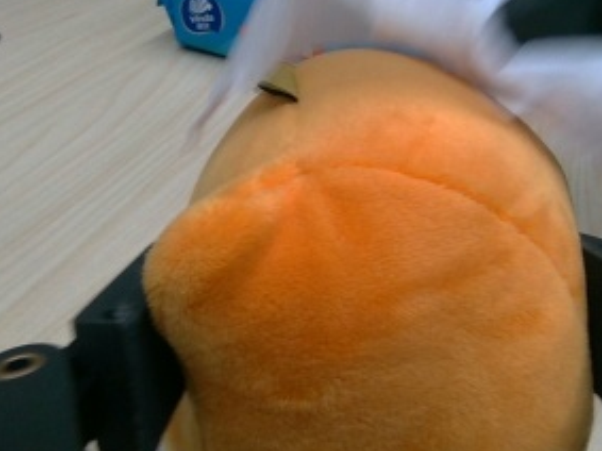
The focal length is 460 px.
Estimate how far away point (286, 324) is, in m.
0.061
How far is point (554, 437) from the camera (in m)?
0.065
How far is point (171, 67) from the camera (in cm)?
32.5
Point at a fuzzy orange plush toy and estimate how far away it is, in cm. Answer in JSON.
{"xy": [364, 269], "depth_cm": 6.1}
